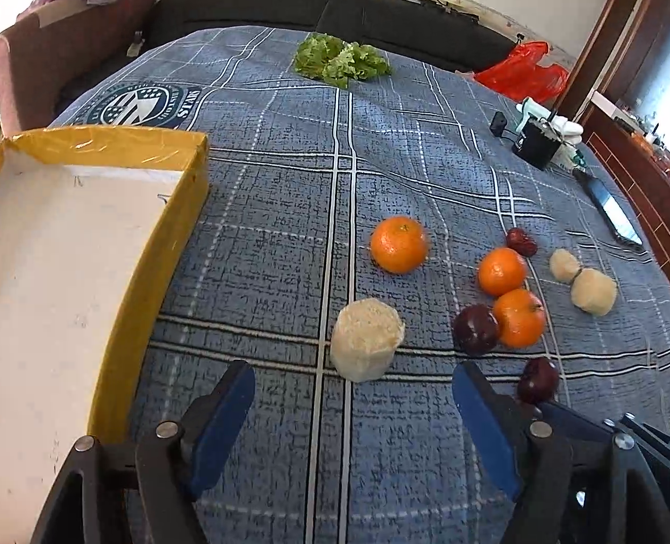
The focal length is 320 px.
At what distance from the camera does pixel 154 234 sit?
12.6 centimetres

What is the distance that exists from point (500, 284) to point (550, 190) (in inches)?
8.73

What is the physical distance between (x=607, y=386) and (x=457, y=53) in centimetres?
147.3

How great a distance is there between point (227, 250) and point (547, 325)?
0.227 metres

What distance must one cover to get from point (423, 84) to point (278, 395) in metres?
0.500

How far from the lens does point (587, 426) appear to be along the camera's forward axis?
11.2 cm

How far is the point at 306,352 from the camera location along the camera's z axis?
154 mm

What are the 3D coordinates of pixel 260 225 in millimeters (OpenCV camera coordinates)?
(-48, -30, 197)

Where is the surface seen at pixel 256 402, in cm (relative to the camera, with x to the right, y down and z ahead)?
(-3.7, 5.9, 13.3)

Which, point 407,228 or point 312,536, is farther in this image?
point 407,228

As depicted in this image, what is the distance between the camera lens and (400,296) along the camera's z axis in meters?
0.185

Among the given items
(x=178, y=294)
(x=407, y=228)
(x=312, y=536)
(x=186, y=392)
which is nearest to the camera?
(x=312, y=536)

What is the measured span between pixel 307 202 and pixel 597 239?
33.8 centimetres

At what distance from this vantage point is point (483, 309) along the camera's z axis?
0.161 meters

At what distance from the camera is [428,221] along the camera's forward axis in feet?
0.725

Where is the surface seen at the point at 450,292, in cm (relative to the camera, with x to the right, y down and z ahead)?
(7.4, 1.3, 19.5)

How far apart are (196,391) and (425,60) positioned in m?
1.487

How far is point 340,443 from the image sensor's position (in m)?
0.129

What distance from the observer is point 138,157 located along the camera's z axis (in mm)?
186

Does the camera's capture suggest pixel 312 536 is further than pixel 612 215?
No

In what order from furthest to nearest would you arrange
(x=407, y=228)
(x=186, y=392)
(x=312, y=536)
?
(x=407, y=228)
(x=186, y=392)
(x=312, y=536)

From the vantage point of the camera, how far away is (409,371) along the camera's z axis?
0.516 ft

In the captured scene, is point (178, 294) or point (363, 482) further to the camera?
point (178, 294)
